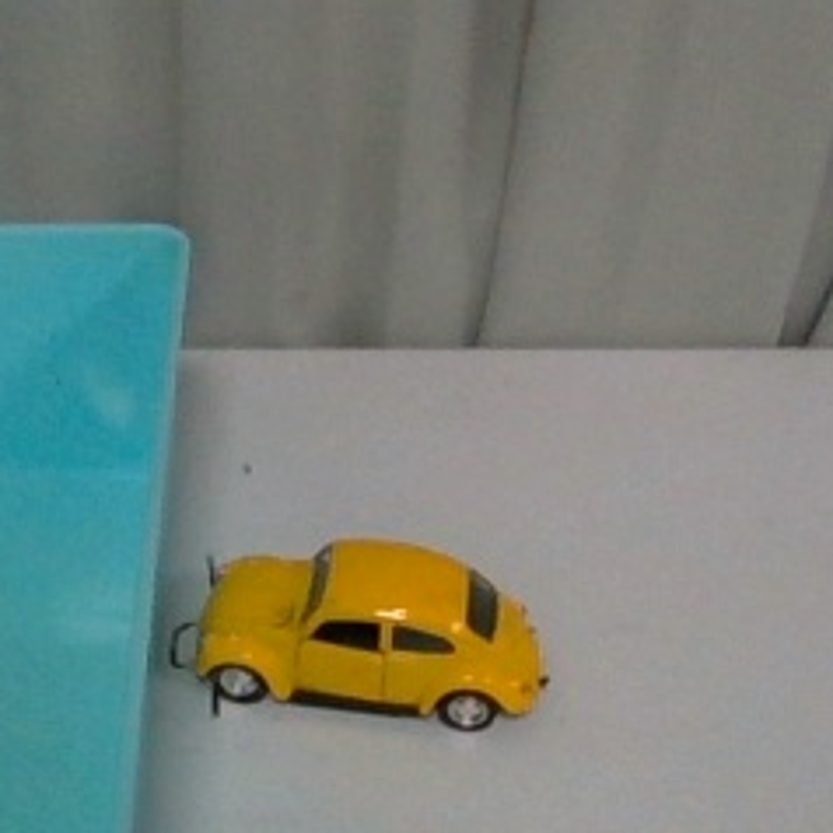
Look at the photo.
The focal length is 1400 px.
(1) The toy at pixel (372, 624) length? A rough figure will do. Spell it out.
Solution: ten centimetres
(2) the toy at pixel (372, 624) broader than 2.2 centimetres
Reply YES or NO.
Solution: YES
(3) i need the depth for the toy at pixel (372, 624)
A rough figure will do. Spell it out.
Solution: forty-two centimetres
